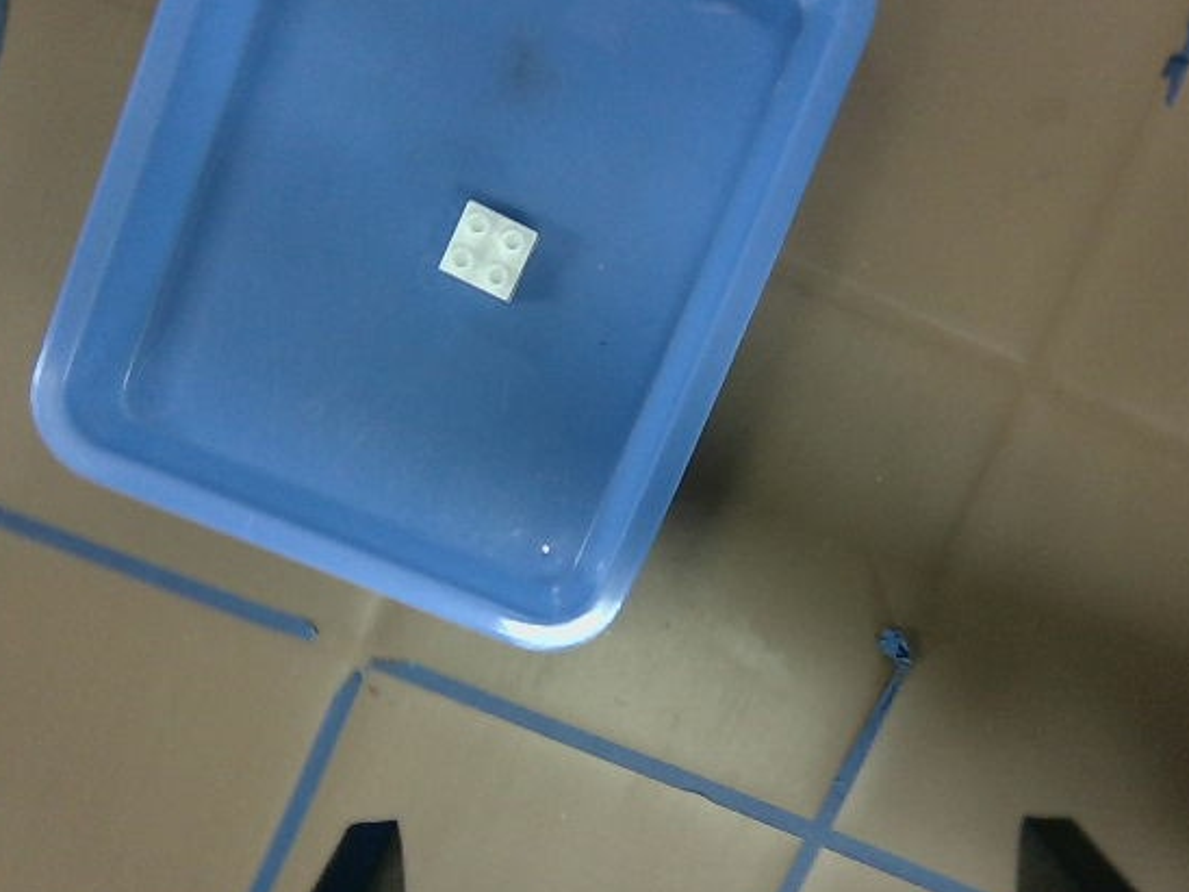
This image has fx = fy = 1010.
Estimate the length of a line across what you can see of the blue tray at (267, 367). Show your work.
Actual size ≈ 26.2 cm
Edges: (133, 87), (747, 317)
Apparent size = √((747 − 133)² + (317 − 87)²) = 656 px
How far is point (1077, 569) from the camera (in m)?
0.482
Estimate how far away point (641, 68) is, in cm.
43.7
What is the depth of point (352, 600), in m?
0.468
